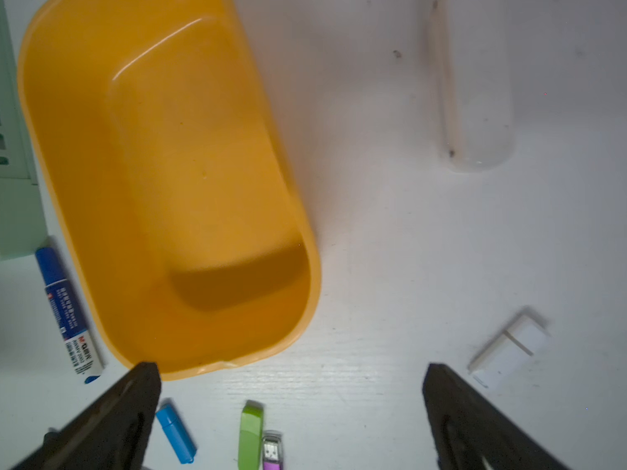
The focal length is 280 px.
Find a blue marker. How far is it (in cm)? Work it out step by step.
Position in the image: (87, 367)
Edge pixels: (44, 247), (92, 380)
Size in pixels = √((92 - 44)² + (380 - 247)²) = 141 px
Actual size ≈ 12.9 cm
Distance from the camera = focal length × actual size / size in pixels = 280 × 12.9 / 141 = 25.6 cm
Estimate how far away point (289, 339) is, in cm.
15.5
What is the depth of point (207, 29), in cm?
21.4
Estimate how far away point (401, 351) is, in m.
0.207
